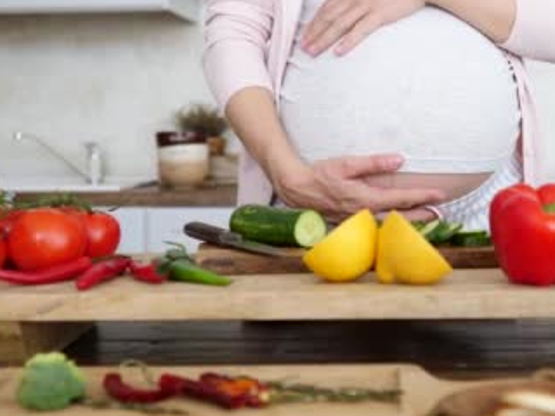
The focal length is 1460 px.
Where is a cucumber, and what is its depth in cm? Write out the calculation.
Position in the image: (278, 226)
Edge pixels: (231, 221), (325, 231)
Size in pixels = √((325 − 231)² + (231 − 221)²) = 95 px
True size ≈ 8.3 cm
Depth = focal length × true size / size in pixels = 1460 × 8.3 / 95 = 127.6 cm
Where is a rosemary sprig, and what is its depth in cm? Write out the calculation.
Position in the image: (328, 394)
Edge pixels: (271, 392), (401, 397)
Size in pixels = √((401 − 271)² + (397 − 392)²) = 130 px
True size ≈ 8.7 cm
Depth = focal length × true size / size in pixels = 1460 × 8.7 / 130 = 97.7 cm
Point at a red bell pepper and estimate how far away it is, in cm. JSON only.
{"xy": [543, 233], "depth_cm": 112.3}
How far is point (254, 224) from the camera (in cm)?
130.3
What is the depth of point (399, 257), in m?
1.142
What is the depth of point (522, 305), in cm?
110.6
